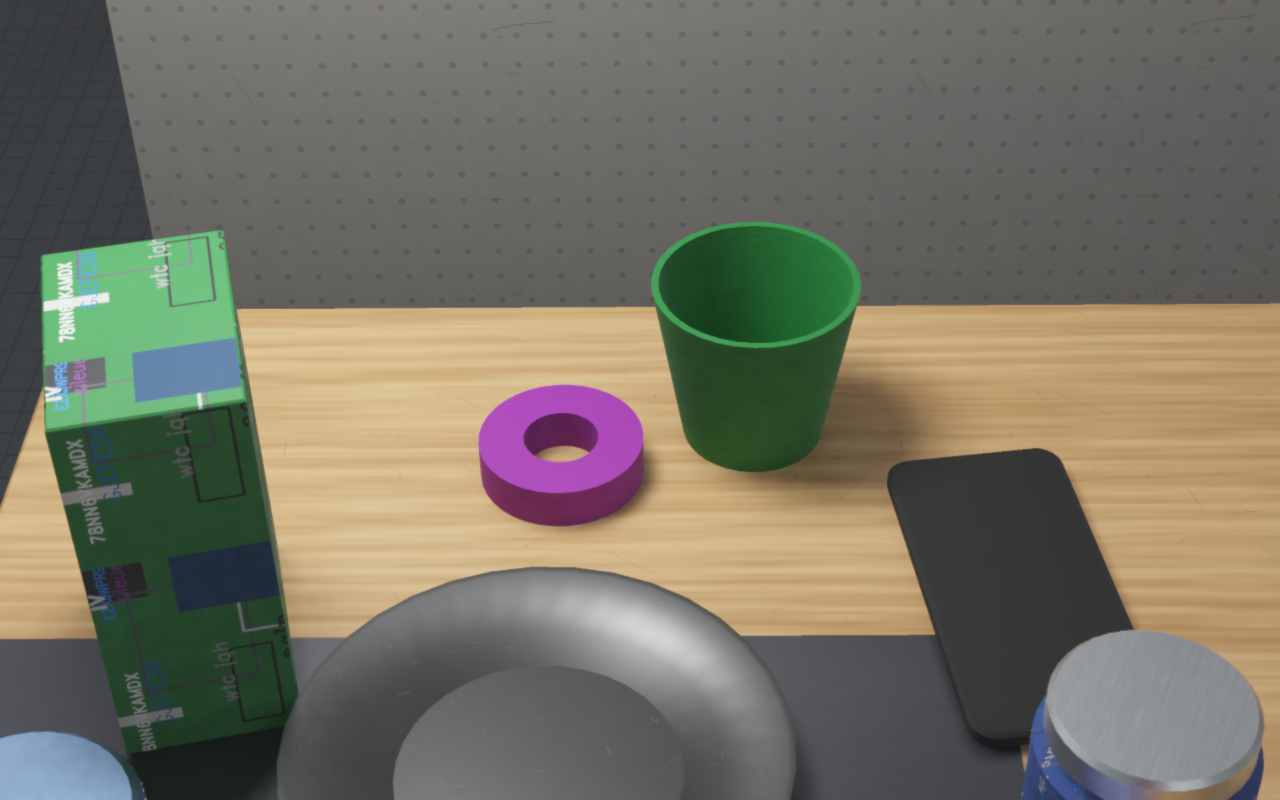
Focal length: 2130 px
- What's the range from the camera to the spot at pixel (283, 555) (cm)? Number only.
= 88.1
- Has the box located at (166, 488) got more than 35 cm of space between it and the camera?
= yep
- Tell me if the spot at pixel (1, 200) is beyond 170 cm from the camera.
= yep
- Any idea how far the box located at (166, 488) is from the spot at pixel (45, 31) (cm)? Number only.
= 237.6
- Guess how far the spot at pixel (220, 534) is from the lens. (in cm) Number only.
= 74.0
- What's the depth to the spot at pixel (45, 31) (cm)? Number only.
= 294.0
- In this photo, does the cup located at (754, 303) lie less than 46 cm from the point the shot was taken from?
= nope
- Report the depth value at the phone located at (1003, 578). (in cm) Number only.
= 85.2
